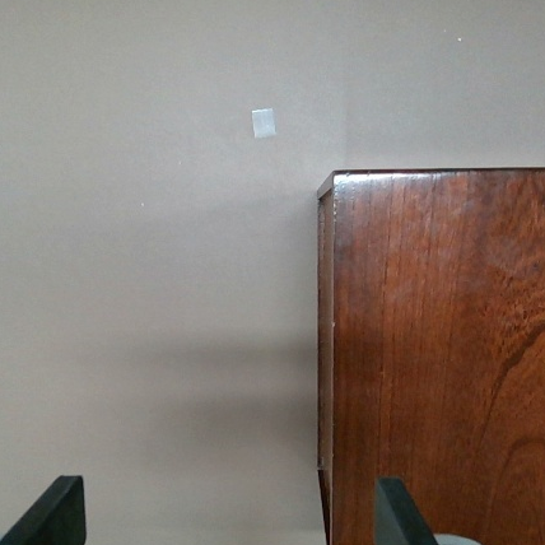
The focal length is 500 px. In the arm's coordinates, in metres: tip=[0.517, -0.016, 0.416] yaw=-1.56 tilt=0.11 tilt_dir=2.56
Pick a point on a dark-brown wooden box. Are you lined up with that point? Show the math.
Dark-brown wooden box: at (493, 297)
Spot straight below the gripper: (274, 291)
Gap right in the image: about 0.169 m
Gap up in the image: about 0.026 m
Image right, in the arm's axes = (cos(yaw), sin(yaw)) = (cos(-1.56), sin(-1.56)) = (0.011, -1.000)
Image up, in the arm's axes = (-sin(yaw), cos(yaw)) = (1.000, 0.011)
Move = gap right * image right + gap up * image up = 0.169 * (0.011, -1.000) + 0.026 * (1.000, 0.011) = (0.028, -0.169) m
Goal = tip + move = (0.517, -0.016) + (0.028, -0.169) = (0.545, -0.185) m
Distance to move = sqrt(0.028^2 + (-0.169)^2) = 0.171 m
Lined up (within 0.02 m)? 0.171 >= 0.02, so no
